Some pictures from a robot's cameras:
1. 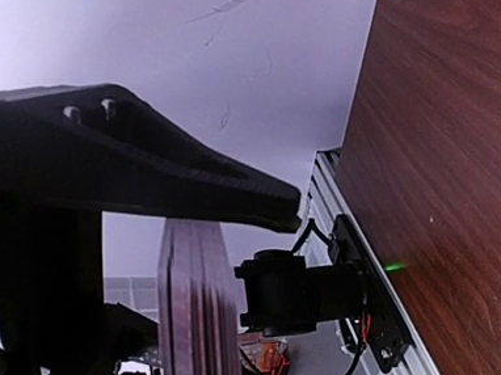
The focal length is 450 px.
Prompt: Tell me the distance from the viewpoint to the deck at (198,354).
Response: 7.9 cm

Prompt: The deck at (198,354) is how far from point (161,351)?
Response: 0.8 cm

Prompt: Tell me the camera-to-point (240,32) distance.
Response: 50.5 cm

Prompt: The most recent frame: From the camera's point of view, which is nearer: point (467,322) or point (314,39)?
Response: point (467,322)

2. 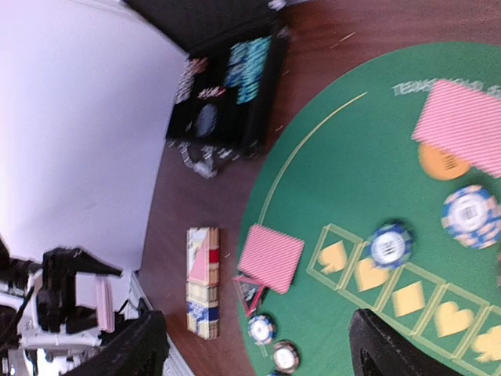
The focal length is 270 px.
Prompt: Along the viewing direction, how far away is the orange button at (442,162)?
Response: 18.5 cm

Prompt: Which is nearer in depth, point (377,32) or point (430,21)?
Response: point (430,21)

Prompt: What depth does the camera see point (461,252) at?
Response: 16.6 cm

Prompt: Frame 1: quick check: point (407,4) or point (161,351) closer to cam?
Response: point (161,351)

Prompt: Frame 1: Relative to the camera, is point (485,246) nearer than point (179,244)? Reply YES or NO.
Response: NO

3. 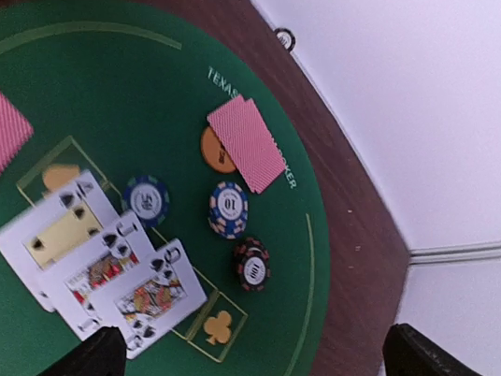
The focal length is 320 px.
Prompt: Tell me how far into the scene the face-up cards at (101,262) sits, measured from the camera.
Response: 20.4 cm

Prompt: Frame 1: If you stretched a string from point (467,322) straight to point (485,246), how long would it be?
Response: 6.6 cm

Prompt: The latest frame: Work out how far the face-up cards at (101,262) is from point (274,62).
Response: 31.5 cm

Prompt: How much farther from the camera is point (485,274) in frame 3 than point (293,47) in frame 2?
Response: 16.9 cm

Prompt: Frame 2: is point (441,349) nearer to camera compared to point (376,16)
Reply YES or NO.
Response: YES

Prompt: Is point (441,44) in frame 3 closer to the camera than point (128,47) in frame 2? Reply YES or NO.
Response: YES

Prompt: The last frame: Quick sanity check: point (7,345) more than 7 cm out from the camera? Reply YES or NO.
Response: YES

